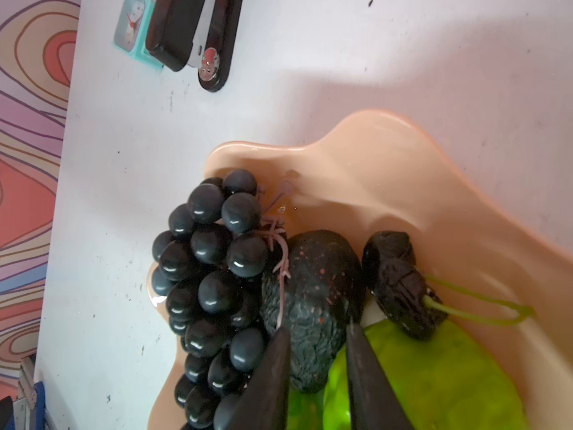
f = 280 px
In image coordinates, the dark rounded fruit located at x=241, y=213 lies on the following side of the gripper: left.
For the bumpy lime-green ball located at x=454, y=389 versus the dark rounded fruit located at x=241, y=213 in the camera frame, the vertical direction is down.
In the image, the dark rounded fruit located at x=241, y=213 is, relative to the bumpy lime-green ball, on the left.
